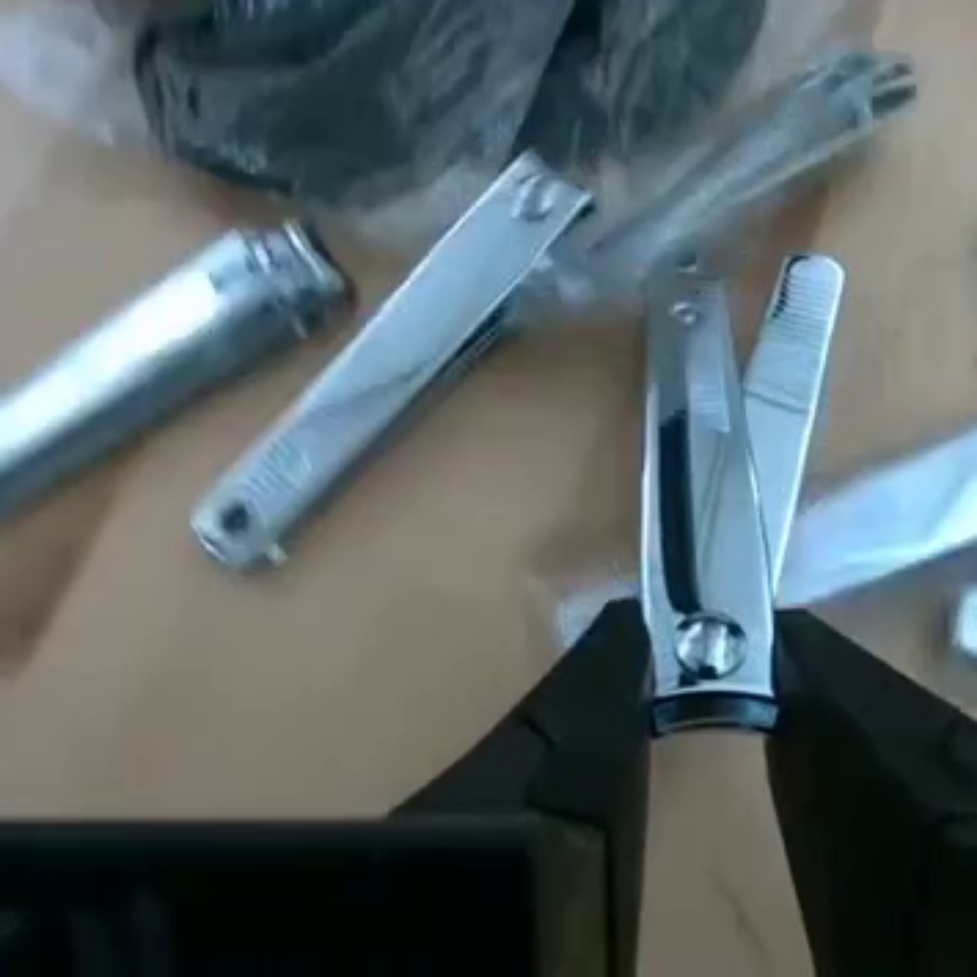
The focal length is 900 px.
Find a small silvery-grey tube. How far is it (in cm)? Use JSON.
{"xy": [257, 290], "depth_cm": 14.4}
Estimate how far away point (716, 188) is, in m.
0.157
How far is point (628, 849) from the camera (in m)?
0.074
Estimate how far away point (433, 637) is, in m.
0.134
